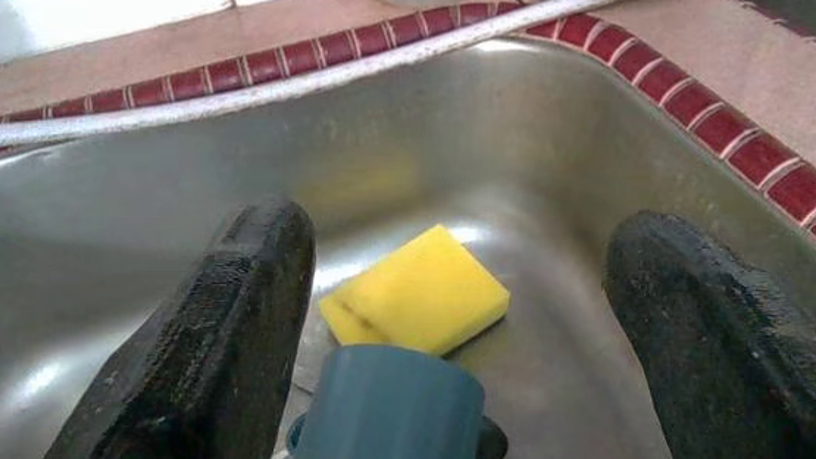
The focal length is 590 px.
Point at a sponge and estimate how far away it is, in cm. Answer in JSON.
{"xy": [430, 296], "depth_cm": 35.0}
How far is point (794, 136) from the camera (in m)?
0.226
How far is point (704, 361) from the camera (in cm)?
7.4
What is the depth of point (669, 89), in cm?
26.0
